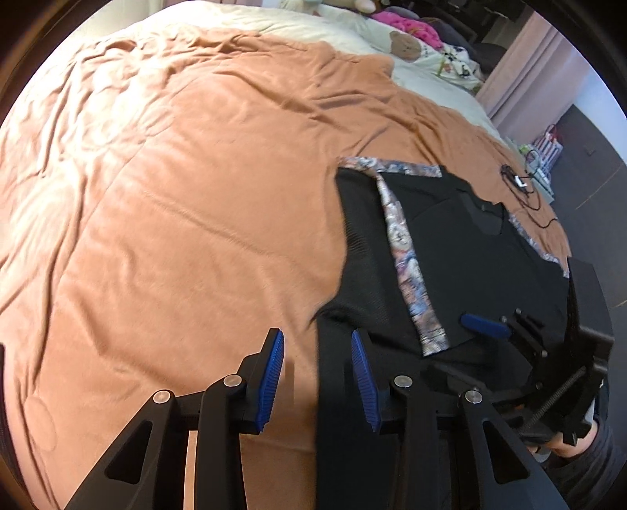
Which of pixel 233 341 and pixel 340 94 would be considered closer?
pixel 233 341

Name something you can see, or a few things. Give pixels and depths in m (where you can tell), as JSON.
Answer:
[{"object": "wrinkled orange fleece blanket", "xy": [176, 188], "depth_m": 0.205}, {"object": "pale pink curtain", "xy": [525, 79]}, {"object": "small white plug", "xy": [520, 183]}, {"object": "cream quilt", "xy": [313, 28]}]

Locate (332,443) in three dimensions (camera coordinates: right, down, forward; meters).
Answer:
(0.014, 0.123, 0.140)

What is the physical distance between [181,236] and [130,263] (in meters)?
0.053

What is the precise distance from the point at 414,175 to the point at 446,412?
0.318m

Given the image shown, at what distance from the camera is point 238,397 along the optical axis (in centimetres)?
7.1

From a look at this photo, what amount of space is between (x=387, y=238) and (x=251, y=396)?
0.200m

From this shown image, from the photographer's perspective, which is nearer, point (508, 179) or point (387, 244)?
point (387, 244)

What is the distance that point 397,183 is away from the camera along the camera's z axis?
28.4 cm

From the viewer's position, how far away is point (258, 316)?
0.175m

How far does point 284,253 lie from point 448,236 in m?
0.204

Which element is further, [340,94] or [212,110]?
[340,94]

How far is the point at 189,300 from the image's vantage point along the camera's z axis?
0.543 ft

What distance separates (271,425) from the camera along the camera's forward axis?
14.0 cm

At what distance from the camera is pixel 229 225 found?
0.663 ft

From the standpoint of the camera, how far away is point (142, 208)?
0.609 feet

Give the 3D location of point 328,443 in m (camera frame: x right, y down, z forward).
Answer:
(0.010, 0.123, 0.139)

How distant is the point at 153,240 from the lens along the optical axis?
0.581 ft
